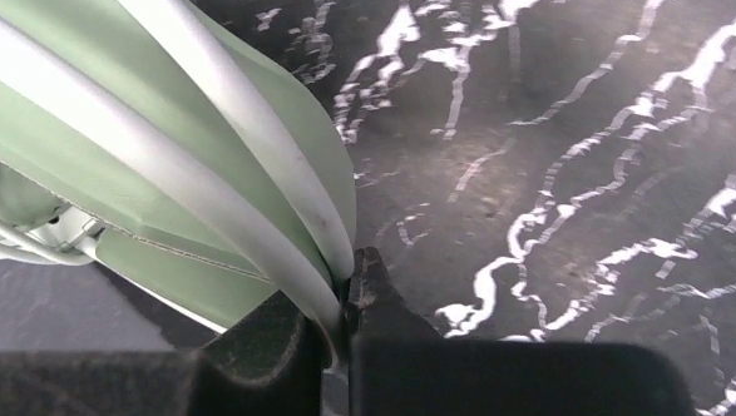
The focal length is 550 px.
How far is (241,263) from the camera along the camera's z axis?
9.8 cm

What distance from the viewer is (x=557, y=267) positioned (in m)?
0.325

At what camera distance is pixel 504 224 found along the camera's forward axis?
1.076ft

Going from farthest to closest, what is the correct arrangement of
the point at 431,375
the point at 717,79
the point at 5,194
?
the point at 717,79
the point at 5,194
the point at 431,375

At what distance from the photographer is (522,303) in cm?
33.9

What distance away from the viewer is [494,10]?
0.965ft

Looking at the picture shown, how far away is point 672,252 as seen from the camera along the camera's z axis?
11.89 inches

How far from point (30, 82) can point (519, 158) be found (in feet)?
0.881

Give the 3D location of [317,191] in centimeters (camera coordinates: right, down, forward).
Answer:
(-1.0, -0.3, 10.8)

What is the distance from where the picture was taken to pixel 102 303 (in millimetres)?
455

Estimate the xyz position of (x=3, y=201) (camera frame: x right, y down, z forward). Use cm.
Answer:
(-12.5, -0.2, 18.5)

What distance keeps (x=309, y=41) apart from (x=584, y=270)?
8.48 inches

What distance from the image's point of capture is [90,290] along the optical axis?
455mm

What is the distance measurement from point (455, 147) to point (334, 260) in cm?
22.1

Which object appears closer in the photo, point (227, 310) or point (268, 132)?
point (268, 132)

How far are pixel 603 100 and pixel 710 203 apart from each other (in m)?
0.079

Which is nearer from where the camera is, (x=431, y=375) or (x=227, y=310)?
(x=431, y=375)

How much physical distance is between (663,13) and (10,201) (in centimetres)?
30.1

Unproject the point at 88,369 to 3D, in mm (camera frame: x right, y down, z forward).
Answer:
(-17, 10, 33)

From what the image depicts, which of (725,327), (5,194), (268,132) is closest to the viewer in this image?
(268,132)

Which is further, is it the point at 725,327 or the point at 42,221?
the point at 725,327

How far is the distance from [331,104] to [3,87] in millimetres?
261

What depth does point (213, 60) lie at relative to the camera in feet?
0.306
